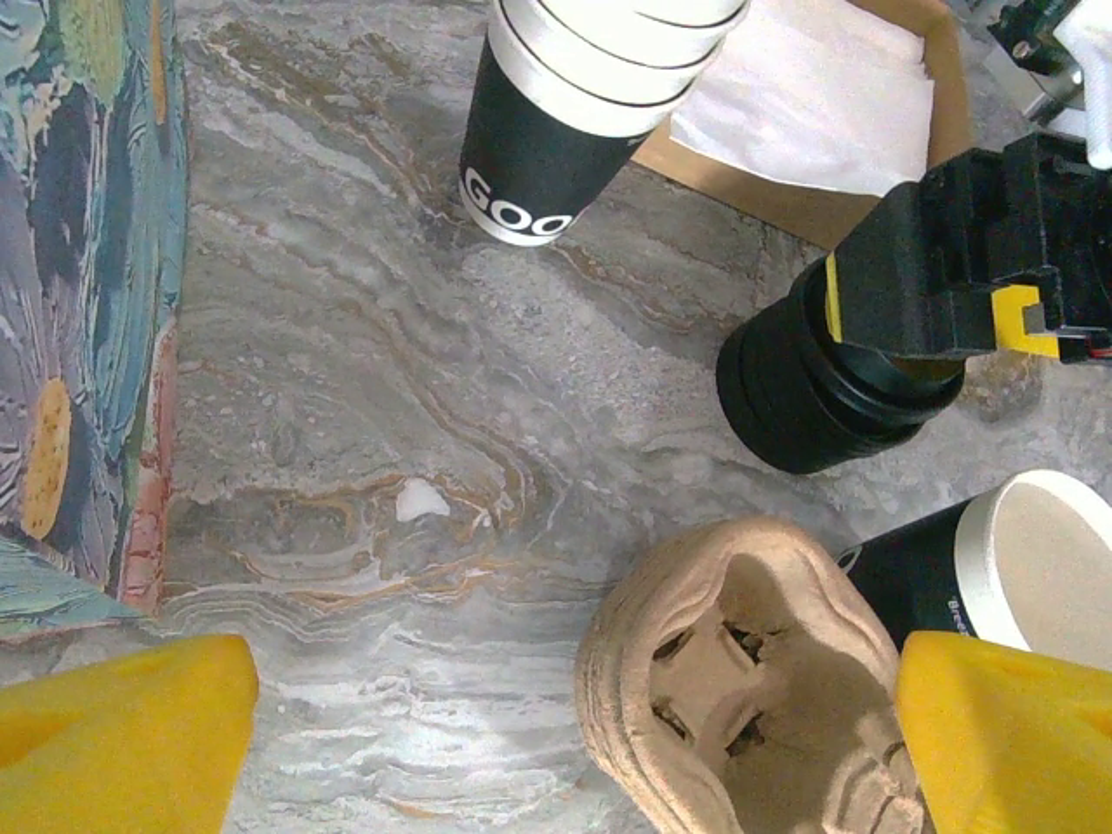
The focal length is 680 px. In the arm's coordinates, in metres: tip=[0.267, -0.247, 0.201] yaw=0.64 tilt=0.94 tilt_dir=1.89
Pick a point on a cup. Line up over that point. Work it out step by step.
Cup: pixel (615, 79)
Spot straight below the gripper: (377, 706)
Offset right in the image ~ 0.039 m
Offset up in the image ~ 0.198 m
Image right, in the arm's axes = (cos(yaw), sin(yaw)) = (cos(0.64), sin(0.64)) = (0.802, 0.597)
Image up, in the arm's axes = (-sin(yaw), cos(yaw)) = (-0.597, 0.802)
Move = offset right * image right + offset up * image up = 0.039 * (0.802, 0.597) + 0.198 * (-0.597, 0.802) = (-0.087, 0.182) m
New position = tip + move = (0.267, -0.247) + (-0.087, 0.182) = (0.180, -0.065) m
Length of the move = sqrt((-0.087)**2 + 0.182**2) = 0.202 m
Already lined up (within 0.02 m)? 0.202 >= 0.02, so no
